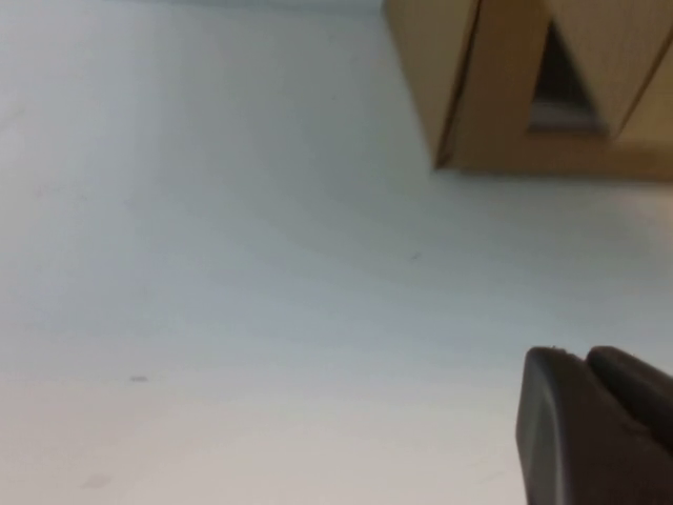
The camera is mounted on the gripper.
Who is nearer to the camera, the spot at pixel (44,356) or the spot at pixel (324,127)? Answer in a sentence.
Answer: The spot at pixel (44,356) is the nearer one.
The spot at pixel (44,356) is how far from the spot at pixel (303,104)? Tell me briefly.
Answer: Approximately 0.308 meters.
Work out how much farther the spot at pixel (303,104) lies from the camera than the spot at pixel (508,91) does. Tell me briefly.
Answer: 0.107 meters more distance.
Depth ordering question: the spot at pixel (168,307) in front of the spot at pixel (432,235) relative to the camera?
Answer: yes
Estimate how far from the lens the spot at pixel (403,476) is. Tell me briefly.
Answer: 0.260 meters, roughly.
